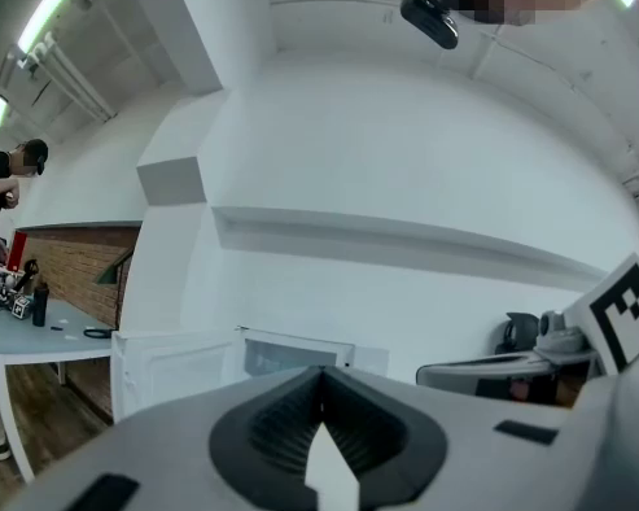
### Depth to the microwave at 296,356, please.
0.563 m

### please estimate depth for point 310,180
0.827 m

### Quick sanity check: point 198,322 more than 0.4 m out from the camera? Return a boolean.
true

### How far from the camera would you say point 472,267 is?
0.832 m

